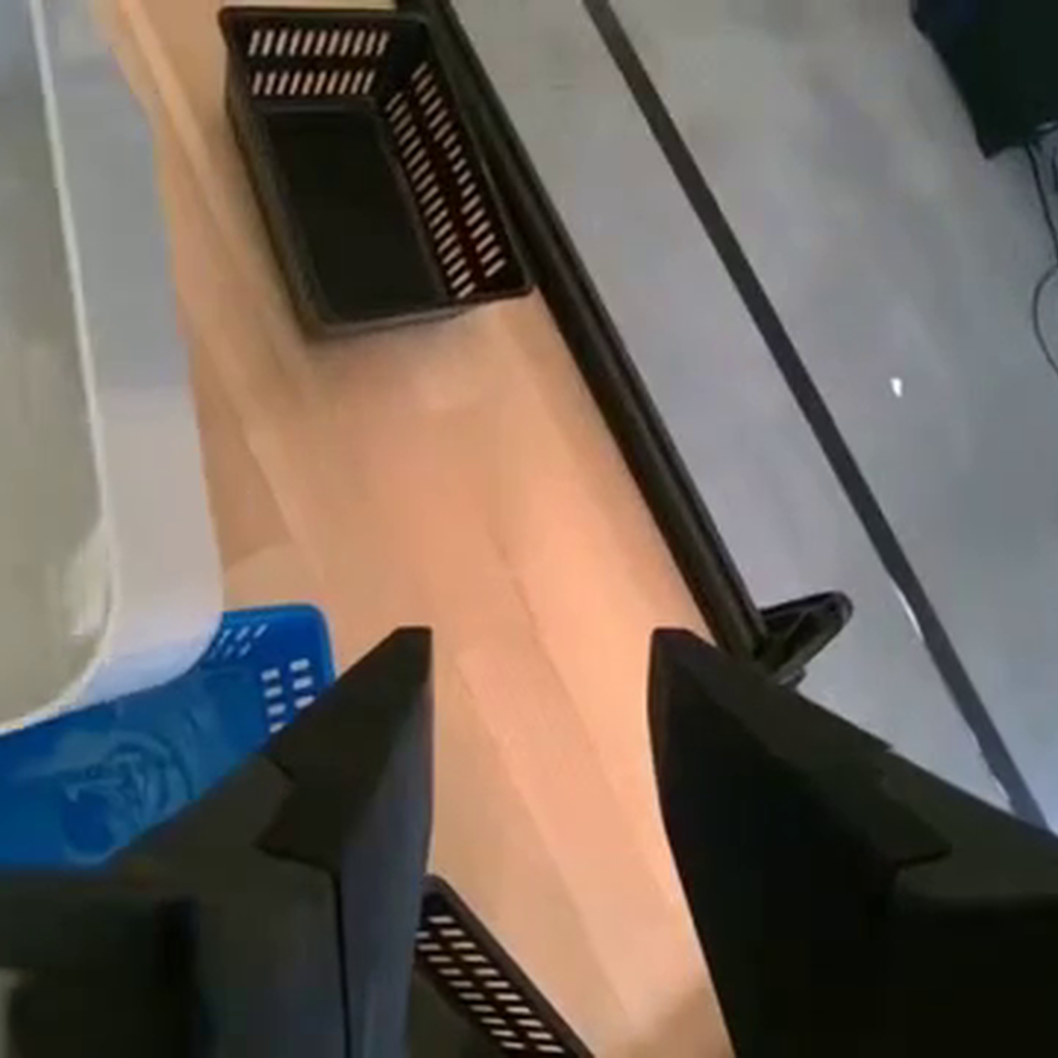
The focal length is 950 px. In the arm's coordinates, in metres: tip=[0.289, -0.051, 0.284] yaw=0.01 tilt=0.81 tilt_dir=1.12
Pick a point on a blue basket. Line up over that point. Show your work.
Blue basket: at (98, 771)
Where the gripper would land: (139, 815)
Gap right in the image ≈ -0.018 m
Gap up in the image ≈ 0.015 m
Image right, in the arm's axes = (cos(yaw), sin(yaw)) = (cos(0.01), sin(0.01)) = (1.000, 0.010)
Image up, in the arm's axes = (-sin(yaw), cos(yaw)) = (-0.010, 1.000)
Move = gap right · image right + gap up · image up = -0.018 · (1.000, 0.010) + 0.015 · (-0.010, 1.000) = (-0.018, 0.015) m
Goal = tip + move = (0.289, -0.051) + (-0.018, 0.015) = (0.271, -0.036) m
Distance to move = √((-0.018)² + 0.015²) = 0.023 m
Lined up before the move (within 0.02 m)? 0.023 ≥ 0.02, so no
